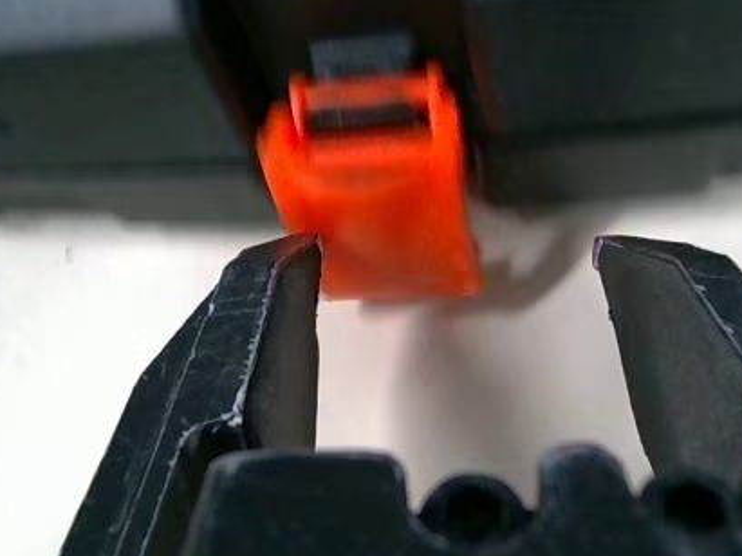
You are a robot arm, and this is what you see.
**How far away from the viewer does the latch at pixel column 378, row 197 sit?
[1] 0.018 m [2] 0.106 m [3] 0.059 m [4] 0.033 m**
[2]

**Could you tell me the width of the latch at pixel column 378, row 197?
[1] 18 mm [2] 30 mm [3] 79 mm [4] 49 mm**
[2]

